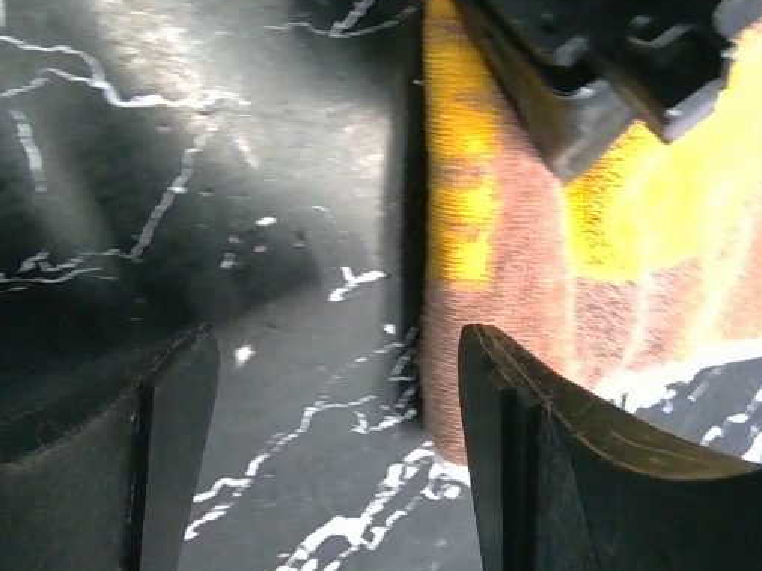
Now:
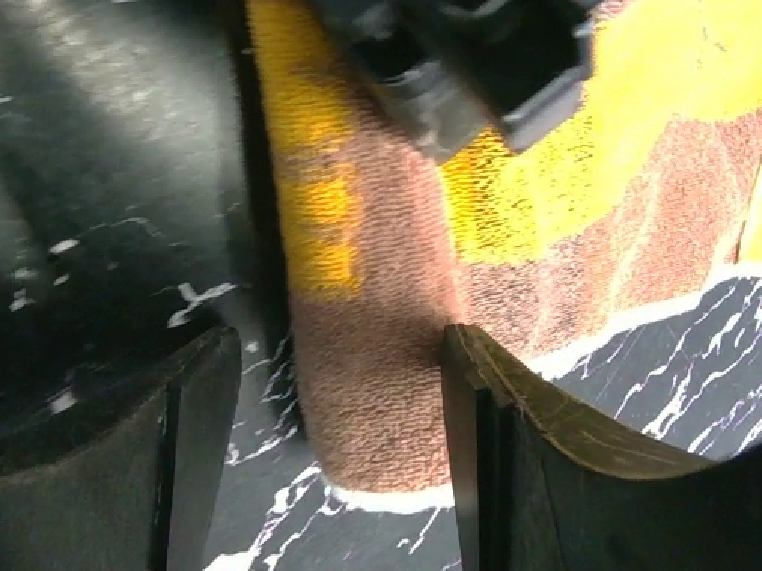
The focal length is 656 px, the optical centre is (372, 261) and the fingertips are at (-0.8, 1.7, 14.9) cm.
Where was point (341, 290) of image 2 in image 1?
[472, 281]
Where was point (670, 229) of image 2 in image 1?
[757, 274]
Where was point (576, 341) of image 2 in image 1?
[663, 366]
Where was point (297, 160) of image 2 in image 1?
[451, 169]
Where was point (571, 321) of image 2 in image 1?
[660, 346]
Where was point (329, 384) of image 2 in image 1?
[450, 365]
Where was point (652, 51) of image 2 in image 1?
[747, 110]
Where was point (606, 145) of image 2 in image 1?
[703, 188]
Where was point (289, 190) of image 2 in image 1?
[441, 194]
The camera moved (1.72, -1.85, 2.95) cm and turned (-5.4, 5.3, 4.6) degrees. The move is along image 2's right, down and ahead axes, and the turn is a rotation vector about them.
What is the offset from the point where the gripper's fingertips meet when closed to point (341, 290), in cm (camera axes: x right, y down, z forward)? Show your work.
In image 1: (472, 281)
Lens distortion: small
Corrected for the turn = (472, 281) rotated by (5.4, -5.3, -4.6) degrees = (410, 214)
Shift in y = 214 − 290 = -76 px
Pixels from centre = 214 − 261 = -47 px
Depth = (focal length × move down − pixels from centre × move ahead) / shift = (656 × (-1.85) − (-47) × 2.95) / (-76) = (-1213.6 − (-138.65)) / (-76) = -1074.95 / (-76) = 14.1 cm
Right of the camera = (x − centre x) × depth / focal length = (341 − 372) × 14.1 / 656 = -0.7 cm
Down from the camera = (y − centre y) × depth / focal length = (290 − 261) × 14.1 / 656 = 0.6 cm
Offset = (right, down, depth) − fingertips = (-0.7, 0.6, 14.1) − (-0.8, 1.7, 14.9) = (0.1, -1.1, -0.8) cm
Between the fingers? maybe
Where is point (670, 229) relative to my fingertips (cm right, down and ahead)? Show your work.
In image 1: (757, 274)
Lens distortion: small
Corrected for the turn = (757, 274) rotated by (5.4, -5.3, -4.6) degrees = (678, 186)
Shift in y = 186 − 229 = -43 px
Pixels from centre = 186 − 261 = -75 px
Depth = (focal length × move down − pixels from centre × move ahead) / shift = (656 × (-1.85) − (-75) × 2.95) / (-43) = (-1213.6 − (-221.25)) / (-43) = -992.35 / (-43) = 23.1 cm
Right of the camera = (x − centre x) × depth / focal length = (670 − 372) × 23.1 / 656 = 10.5 cm
Down from the camera = (y − centre y) × depth / focal length = (229 − 261) × 23.1 / 656 = -1.1 cm
Offset = (right, down, depth) − fingertips = (10.5, -1.1, 23.1) − (-0.8, 1.7, 14.9) = (11.3, -2.8, 8.2) cm
Between the fingers? no
